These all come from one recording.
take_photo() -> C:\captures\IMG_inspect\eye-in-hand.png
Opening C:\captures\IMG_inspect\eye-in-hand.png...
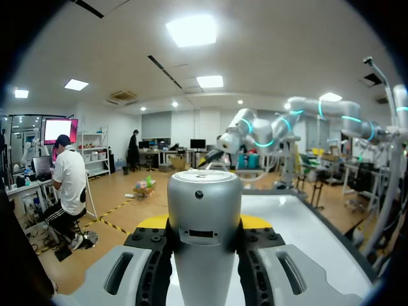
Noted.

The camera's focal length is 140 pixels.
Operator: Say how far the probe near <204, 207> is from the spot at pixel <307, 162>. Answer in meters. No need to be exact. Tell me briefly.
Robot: My estimate is 2.7m.
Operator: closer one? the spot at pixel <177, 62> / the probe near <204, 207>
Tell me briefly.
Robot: the probe near <204, 207>
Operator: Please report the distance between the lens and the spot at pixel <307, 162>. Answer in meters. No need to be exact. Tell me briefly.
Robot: That's 2.0m.
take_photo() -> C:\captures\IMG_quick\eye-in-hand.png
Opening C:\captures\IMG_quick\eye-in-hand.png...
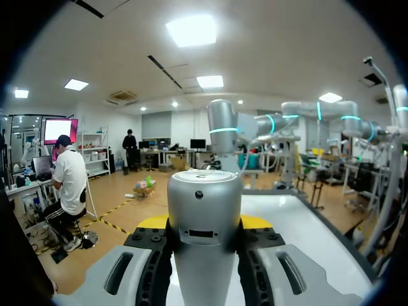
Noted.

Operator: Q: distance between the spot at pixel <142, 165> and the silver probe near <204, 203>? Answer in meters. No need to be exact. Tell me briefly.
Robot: approx 5.8m
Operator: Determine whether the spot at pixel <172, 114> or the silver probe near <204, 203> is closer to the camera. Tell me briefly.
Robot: The silver probe near <204, 203> is closer.
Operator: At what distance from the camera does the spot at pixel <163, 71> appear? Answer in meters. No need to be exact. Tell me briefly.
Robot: About 2.4m from the camera.
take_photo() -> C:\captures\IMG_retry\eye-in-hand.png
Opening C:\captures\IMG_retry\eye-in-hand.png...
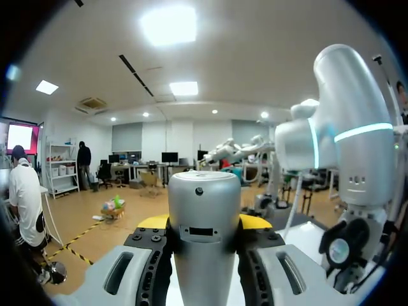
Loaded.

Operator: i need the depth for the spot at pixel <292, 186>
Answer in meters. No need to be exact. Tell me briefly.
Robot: 3.3m or so.
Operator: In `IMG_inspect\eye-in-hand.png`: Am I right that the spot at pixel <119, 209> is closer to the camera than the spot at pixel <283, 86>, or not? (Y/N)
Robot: Y.
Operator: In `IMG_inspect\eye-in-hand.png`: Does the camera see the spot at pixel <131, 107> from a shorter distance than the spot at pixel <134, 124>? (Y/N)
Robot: Y.
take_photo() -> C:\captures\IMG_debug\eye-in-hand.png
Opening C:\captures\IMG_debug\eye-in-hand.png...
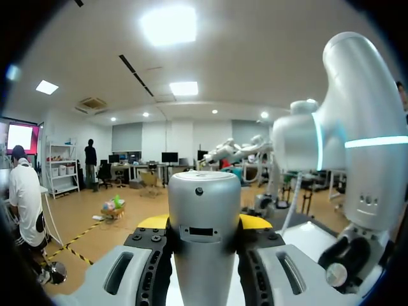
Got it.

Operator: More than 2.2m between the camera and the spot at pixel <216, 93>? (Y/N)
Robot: Y.
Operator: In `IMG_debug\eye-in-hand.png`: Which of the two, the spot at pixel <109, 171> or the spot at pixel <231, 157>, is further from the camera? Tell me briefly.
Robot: It's the spot at pixel <109, 171>.
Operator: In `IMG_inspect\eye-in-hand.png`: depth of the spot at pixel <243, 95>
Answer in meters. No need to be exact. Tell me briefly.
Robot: Roughly 3.6m.
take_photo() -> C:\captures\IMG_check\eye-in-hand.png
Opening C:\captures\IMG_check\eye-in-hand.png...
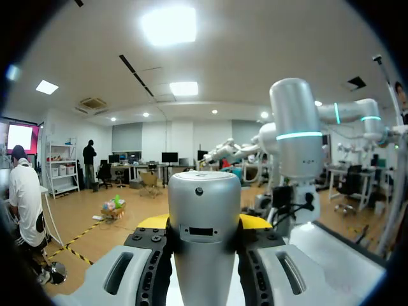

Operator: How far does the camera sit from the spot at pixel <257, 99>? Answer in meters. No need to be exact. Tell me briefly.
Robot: It's roughly 3.4m from the lens.
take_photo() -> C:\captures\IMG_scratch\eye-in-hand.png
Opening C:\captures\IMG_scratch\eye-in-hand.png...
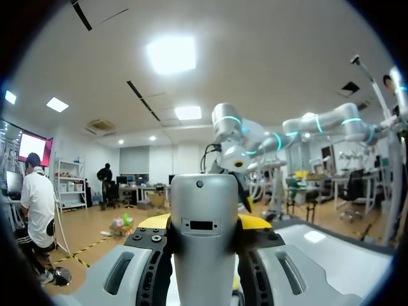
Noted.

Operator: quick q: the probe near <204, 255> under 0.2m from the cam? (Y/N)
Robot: Y.
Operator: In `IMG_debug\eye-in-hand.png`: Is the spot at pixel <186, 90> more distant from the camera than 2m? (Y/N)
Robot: Y.
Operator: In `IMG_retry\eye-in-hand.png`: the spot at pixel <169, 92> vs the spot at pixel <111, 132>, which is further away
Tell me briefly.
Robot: Looks like the spot at pixel <111, 132>.
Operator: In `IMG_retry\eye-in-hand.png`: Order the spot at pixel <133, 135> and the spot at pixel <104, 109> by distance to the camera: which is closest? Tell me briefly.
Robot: Closer: the spot at pixel <104, 109>
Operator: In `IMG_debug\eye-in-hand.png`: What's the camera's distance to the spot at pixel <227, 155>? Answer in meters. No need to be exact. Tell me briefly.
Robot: Somewhere near 1.5m.
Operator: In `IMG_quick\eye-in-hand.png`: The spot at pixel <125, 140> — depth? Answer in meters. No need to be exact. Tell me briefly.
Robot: 4.3m from the camera.
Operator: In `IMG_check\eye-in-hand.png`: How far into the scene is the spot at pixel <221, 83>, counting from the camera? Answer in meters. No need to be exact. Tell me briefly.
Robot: It's 2.7m away.
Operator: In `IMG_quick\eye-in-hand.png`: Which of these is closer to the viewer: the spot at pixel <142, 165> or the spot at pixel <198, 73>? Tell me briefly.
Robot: That would be the spot at pixel <198, 73>.
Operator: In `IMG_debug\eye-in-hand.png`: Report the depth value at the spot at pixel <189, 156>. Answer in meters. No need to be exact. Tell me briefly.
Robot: 4.7m, roughly.
